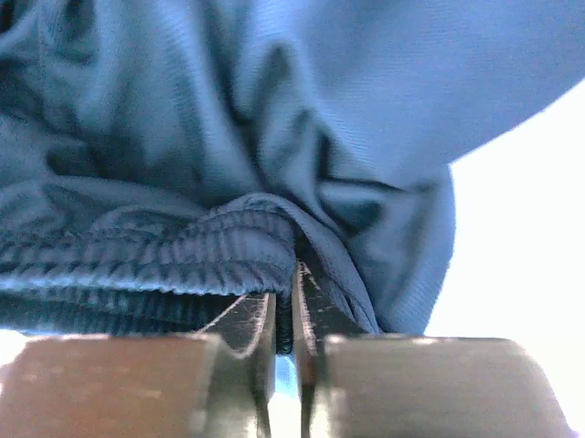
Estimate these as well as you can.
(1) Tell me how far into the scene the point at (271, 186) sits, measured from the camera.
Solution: Approximately 0.142 meters
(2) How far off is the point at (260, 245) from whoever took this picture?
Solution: Approximately 0.126 meters
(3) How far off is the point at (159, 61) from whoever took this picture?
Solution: Approximately 0.133 meters
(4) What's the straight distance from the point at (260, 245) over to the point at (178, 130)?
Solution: Approximately 0.060 meters
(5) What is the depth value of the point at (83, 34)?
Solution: Approximately 0.144 meters
